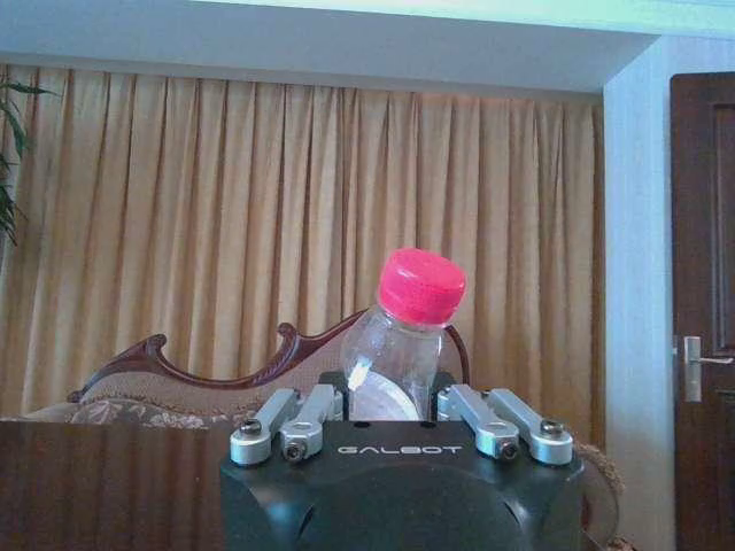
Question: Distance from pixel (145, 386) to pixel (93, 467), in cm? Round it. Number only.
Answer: 141

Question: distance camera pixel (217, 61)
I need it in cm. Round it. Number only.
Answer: 231

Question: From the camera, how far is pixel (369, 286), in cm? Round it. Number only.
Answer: 255

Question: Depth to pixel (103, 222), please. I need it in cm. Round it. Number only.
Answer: 250

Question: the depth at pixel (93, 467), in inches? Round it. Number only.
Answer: 23

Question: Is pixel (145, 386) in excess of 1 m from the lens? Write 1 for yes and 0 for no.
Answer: 1

